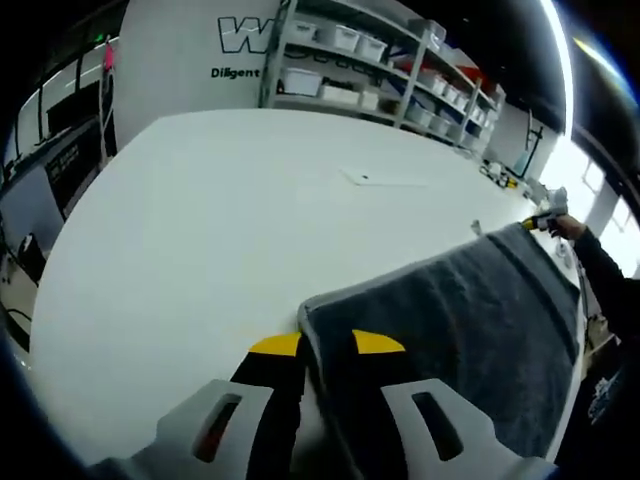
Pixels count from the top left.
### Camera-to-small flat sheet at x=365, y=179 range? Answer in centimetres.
It's 33.3 cm away.

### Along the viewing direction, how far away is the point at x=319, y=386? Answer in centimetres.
Roughly 9.8 cm.

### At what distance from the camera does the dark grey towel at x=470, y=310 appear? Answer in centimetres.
Approximately 15.2 cm.

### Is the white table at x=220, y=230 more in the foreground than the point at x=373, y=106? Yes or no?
Yes.

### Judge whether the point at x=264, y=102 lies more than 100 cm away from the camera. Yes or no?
Yes.

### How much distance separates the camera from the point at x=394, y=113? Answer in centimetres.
Somewhere near 249.8 cm.

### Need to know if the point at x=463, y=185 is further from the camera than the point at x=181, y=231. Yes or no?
Yes.

